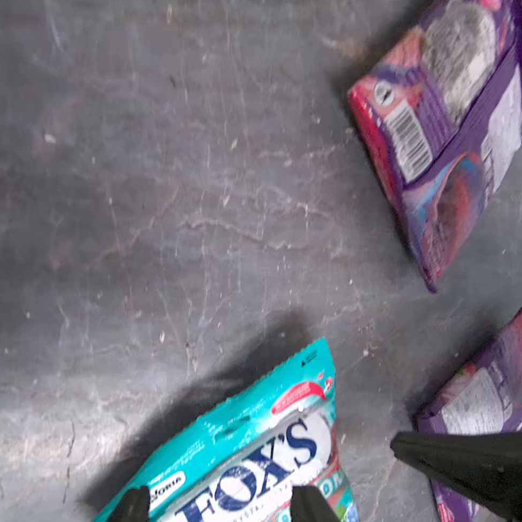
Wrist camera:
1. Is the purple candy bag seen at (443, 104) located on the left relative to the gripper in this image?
nope
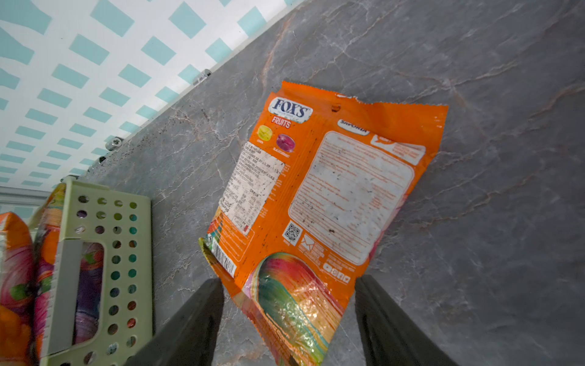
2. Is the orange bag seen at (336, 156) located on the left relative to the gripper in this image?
nope
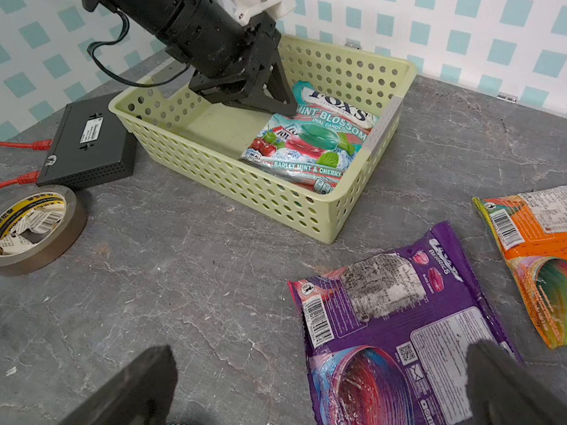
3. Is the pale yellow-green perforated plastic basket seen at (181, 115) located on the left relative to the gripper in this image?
yep
